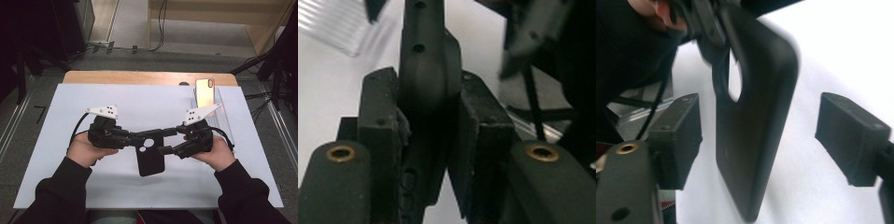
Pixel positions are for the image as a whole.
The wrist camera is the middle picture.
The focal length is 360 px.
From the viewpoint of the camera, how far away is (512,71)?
138mm

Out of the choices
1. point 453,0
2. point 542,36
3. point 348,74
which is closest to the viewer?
point 542,36

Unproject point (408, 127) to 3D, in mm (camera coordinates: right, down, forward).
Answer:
(-9, 4, 85)

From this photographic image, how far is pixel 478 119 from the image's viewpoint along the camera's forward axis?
0.08 metres

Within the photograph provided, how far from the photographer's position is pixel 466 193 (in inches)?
3.23

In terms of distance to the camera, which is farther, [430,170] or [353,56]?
[353,56]

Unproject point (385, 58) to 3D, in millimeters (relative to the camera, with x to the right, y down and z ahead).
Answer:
(-64, -56, 367)

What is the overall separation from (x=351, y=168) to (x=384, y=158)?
1.0 centimetres

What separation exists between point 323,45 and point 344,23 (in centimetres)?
4.4

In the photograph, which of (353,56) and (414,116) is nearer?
(414,116)

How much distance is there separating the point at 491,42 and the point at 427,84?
41.7cm

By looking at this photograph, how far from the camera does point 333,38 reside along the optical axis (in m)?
0.34

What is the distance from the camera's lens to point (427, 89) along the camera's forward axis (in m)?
0.08

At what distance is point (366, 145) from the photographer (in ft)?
0.24

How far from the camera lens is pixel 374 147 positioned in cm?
7.4

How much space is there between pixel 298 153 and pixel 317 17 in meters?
0.16

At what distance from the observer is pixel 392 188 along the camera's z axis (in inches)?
2.95
